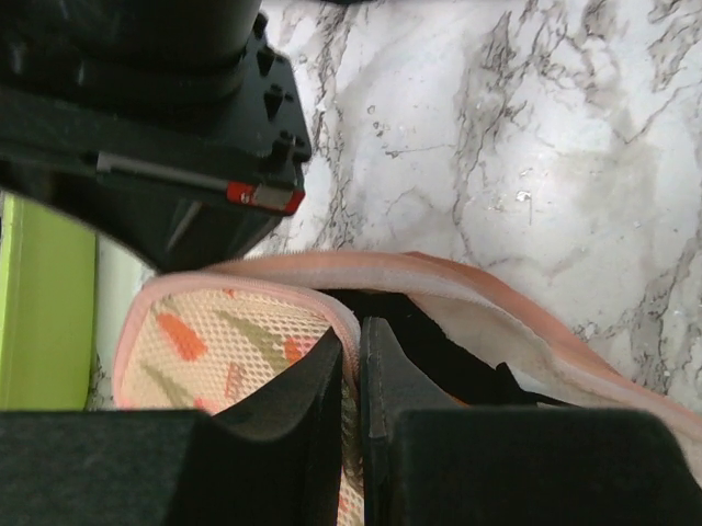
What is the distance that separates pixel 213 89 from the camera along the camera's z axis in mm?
111

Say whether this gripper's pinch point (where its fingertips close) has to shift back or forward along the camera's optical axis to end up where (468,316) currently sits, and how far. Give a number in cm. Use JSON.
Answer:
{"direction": "forward", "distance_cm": 7.5}

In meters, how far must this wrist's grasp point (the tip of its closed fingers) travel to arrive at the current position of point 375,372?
0.052

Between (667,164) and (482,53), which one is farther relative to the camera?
(482,53)

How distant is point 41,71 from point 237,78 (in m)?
0.040

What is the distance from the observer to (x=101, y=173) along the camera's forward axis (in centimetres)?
11.1

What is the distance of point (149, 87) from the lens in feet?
0.334

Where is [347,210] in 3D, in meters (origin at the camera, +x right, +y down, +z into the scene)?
(-0.002, -0.032, 0.299)

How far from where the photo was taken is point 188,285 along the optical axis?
0.569ft

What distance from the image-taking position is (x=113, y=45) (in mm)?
95

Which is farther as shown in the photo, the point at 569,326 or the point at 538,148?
the point at 538,148

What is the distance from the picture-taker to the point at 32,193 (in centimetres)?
12.6

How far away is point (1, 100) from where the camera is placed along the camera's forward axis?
0.093m

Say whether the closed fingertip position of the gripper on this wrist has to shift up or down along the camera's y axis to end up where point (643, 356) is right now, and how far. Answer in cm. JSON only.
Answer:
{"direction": "down", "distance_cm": 2.5}

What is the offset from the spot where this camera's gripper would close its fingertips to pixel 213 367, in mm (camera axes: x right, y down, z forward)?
(-52, 18, 27)

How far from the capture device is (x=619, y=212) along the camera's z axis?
0.236 meters

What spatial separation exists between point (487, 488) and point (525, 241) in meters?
0.239

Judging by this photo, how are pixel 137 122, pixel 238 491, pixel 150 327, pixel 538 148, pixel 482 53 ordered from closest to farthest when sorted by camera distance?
pixel 238 491, pixel 137 122, pixel 150 327, pixel 538 148, pixel 482 53

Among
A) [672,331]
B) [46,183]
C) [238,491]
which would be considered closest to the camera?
[238,491]

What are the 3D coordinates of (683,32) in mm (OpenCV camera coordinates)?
(177, -123, 241)

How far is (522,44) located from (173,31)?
0.241m

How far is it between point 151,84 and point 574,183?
0.713 ft

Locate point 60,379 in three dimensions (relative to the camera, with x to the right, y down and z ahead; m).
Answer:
(-0.187, 0.076, 0.317)

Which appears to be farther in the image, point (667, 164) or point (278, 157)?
point (667, 164)

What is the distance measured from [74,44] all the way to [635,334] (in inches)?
9.55

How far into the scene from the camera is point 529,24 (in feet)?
0.908

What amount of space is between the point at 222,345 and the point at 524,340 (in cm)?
13.6
